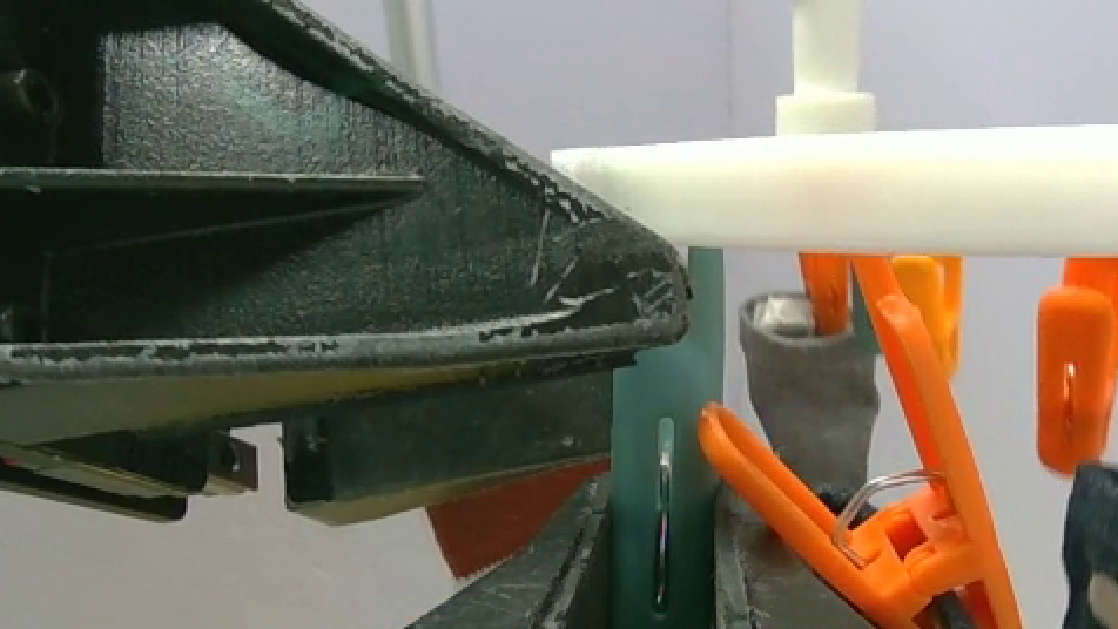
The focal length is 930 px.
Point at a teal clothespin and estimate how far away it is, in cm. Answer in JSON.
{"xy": [665, 484], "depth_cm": 12.3}
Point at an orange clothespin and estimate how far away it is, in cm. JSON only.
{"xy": [1083, 313], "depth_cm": 18.2}
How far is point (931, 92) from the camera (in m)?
0.608
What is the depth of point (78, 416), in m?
0.104
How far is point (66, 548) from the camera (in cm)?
55.0
